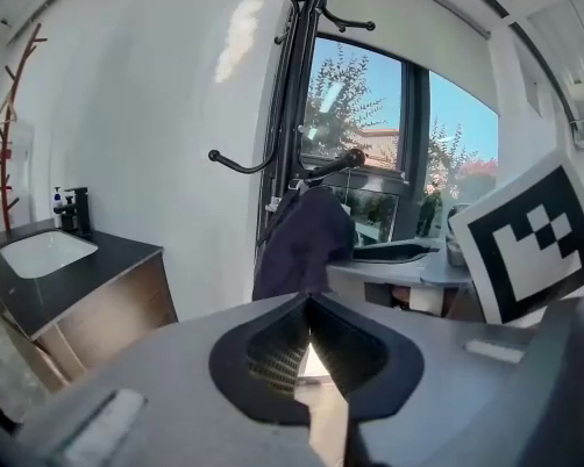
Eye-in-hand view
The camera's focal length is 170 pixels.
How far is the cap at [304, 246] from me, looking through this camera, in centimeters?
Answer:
16.7cm
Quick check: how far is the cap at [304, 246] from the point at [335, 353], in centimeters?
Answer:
9.6cm
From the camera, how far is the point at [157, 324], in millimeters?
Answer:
517mm
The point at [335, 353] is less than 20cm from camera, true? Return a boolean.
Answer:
true
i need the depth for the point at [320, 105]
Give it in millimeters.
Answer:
686mm
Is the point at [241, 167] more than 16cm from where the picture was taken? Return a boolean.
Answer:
true
